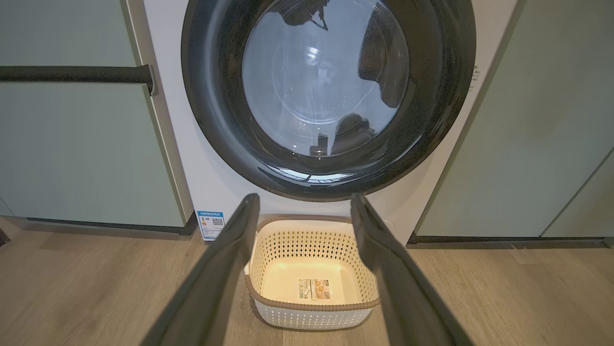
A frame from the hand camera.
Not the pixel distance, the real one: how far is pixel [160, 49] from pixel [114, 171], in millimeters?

Roughly 325 millimeters.

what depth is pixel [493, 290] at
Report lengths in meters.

The depth is 0.632 meters.

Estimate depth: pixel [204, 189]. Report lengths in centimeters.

Around 57.4 centimeters.

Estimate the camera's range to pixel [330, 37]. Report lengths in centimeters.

40.2 centimeters from the camera.

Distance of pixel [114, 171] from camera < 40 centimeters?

No

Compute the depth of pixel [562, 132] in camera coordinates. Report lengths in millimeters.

Around 492 millimeters.

